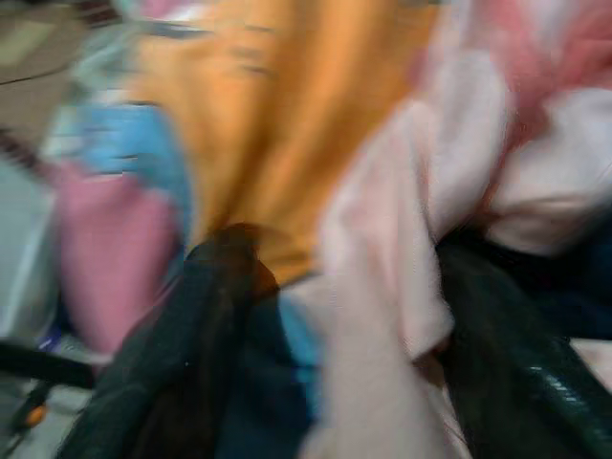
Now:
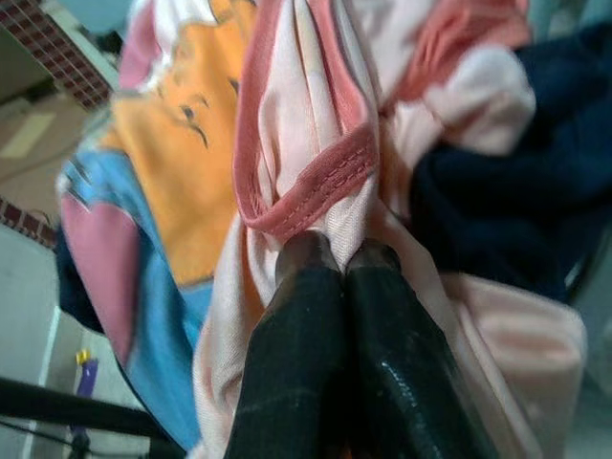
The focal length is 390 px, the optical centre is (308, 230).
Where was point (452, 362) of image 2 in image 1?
on the gripper
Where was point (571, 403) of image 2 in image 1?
out of view
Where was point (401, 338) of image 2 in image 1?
on the gripper
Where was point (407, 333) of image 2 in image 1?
on the gripper
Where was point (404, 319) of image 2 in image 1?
on the gripper
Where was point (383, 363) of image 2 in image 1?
on the gripper
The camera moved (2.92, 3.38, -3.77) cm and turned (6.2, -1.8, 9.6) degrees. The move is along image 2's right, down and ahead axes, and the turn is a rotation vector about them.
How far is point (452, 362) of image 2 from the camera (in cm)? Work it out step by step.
Match in image 1: it moves with the camera, so can't triangulate
Depth: about 6.0 cm
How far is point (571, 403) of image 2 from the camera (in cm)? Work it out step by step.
Match in image 1: out of view, so can't triangulate
Depth: about 11.0 cm
